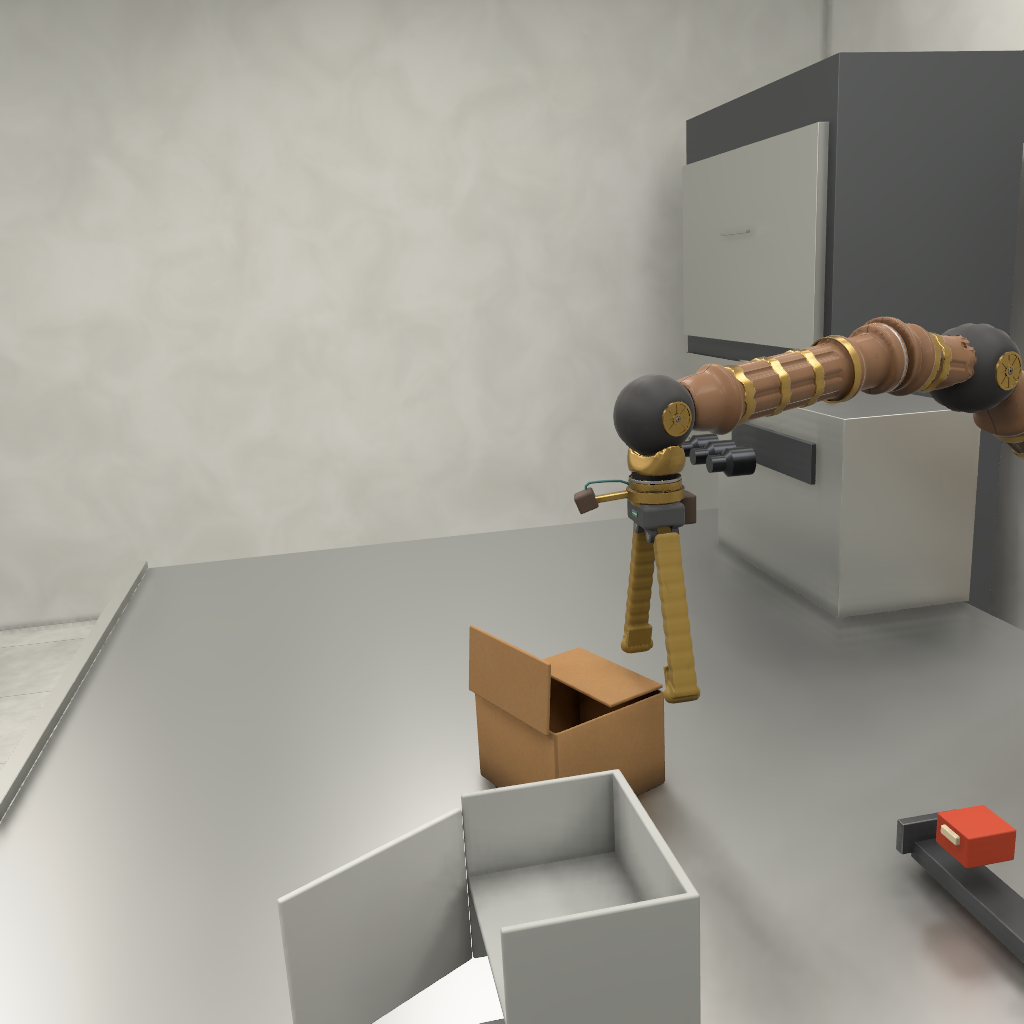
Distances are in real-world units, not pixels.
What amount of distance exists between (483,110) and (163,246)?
5.250 feet

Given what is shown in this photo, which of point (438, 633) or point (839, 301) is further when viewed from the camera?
point (839, 301)

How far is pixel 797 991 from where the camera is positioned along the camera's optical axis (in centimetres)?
87.8

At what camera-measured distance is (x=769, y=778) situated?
1.24 metres

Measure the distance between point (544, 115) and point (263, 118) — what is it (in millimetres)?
1296

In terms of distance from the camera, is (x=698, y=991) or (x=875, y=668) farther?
(x=875, y=668)

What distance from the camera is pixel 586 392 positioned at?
481.8cm

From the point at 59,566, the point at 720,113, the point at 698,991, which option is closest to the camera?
the point at 698,991

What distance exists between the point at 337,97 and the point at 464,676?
11.463ft

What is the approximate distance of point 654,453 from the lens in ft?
3.62

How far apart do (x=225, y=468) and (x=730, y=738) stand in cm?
364.8

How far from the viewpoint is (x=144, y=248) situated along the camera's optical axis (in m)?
4.25

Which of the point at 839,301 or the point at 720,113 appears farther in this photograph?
the point at 720,113

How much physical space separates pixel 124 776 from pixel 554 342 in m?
3.68

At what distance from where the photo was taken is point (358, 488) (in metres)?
4.69

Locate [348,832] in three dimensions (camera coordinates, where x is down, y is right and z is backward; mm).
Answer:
(399, -203, -1172)

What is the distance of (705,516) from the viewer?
255.8cm

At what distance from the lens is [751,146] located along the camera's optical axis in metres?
3.59

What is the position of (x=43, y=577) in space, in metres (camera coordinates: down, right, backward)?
(0.312, -2.229, -4.483)

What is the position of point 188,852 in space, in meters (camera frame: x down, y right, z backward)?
(0.415, -0.394, -1.149)

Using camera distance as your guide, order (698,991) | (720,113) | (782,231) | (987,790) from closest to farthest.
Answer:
(698,991) < (987,790) < (782,231) < (720,113)

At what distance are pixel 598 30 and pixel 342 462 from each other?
2.38 m

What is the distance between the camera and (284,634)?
1.85 m
